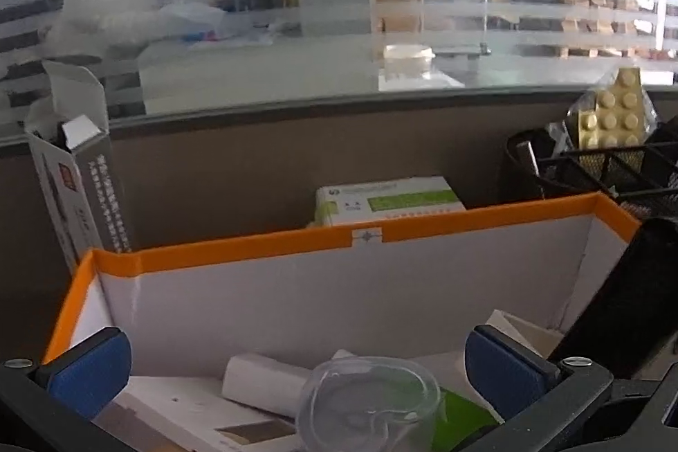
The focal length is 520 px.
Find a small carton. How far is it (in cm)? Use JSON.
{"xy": [346, 204], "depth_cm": 33.8}
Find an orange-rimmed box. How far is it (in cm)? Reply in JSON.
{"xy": [404, 288], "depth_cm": 26.6}
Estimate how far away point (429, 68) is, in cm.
33.3
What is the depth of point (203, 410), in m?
0.23
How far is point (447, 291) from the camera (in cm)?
27.1
